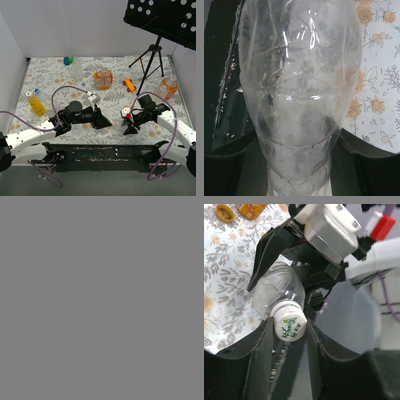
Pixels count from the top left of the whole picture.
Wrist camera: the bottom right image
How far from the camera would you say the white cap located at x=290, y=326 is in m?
About 0.135 m from the camera.
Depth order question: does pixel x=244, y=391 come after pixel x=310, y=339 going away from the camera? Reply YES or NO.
NO
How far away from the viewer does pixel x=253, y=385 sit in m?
0.069 m.
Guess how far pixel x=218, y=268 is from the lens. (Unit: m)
0.311 m from the camera.
